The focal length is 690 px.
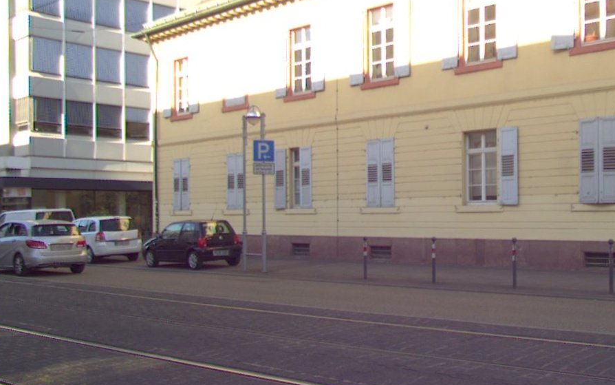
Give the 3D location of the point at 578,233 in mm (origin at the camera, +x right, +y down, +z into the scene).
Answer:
(6691, 970, 16233)

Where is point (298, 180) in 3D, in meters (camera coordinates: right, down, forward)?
(-0.28, -0.41, 24.29)

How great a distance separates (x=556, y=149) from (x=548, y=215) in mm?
1636

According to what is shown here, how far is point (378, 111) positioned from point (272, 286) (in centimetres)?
735

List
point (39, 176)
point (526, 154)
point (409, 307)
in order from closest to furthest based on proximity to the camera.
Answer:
point (409, 307)
point (526, 154)
point (39, 176)

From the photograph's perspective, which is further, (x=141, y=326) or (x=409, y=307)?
(x=409, y=307)

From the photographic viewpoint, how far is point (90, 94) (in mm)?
41589

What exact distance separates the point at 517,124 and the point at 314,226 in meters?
8.05

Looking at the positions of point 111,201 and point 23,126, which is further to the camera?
point 111,201

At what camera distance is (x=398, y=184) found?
20.3 metres

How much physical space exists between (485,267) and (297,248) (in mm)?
7676

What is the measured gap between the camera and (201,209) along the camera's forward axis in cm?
2746

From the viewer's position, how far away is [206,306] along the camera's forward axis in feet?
38.6

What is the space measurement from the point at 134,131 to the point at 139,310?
128ft

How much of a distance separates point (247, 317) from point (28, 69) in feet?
111

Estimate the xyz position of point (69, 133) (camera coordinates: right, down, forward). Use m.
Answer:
(-14.73, -3.57, 45.34)

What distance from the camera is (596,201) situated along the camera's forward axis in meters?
15.8

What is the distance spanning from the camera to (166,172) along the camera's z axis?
1153 inches

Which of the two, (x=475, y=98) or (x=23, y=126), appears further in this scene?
(x=23, y=126)

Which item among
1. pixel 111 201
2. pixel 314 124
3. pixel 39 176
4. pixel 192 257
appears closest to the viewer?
pixel 192 257

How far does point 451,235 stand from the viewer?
745 inches

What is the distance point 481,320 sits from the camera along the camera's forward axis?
31.3 feet

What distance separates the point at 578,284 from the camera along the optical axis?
45.6 ft
